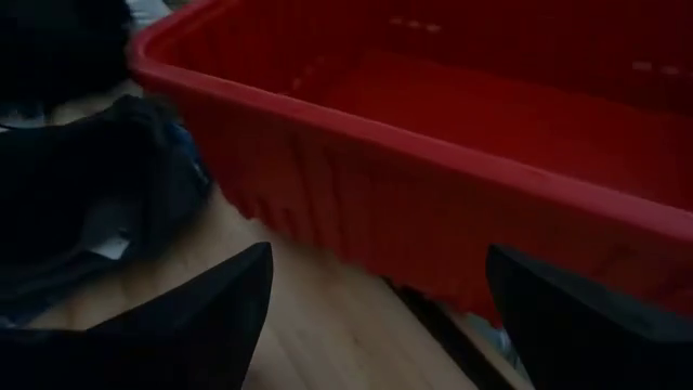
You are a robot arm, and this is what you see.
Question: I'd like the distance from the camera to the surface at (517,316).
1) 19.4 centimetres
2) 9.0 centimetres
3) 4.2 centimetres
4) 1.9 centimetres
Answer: 2

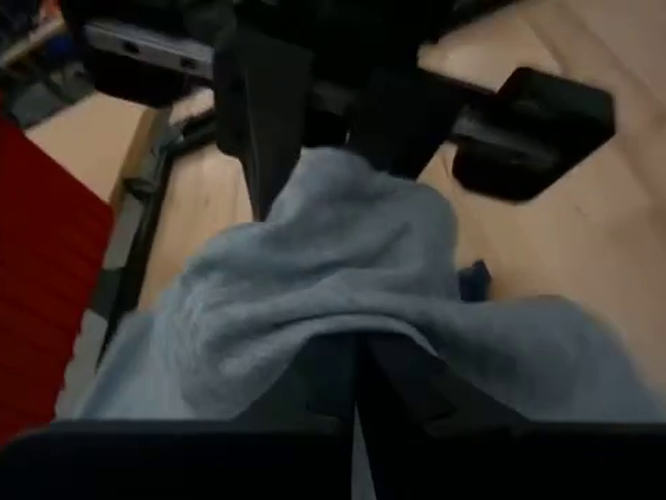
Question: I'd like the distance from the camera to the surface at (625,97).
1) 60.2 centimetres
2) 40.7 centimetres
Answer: 2

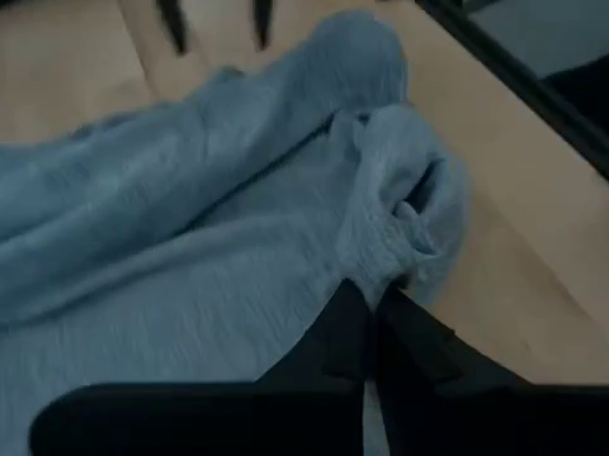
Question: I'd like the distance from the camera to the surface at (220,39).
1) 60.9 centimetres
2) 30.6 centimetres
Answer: 2

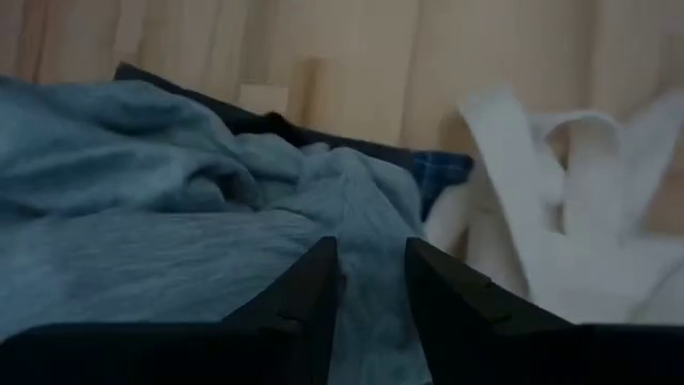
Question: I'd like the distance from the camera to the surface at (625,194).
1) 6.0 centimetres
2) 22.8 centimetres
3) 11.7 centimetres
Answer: 2

